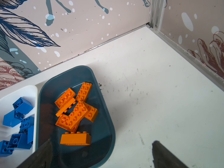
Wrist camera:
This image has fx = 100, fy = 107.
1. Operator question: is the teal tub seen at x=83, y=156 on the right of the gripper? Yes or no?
No
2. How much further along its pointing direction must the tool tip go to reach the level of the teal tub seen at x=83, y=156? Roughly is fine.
About 0.08 m
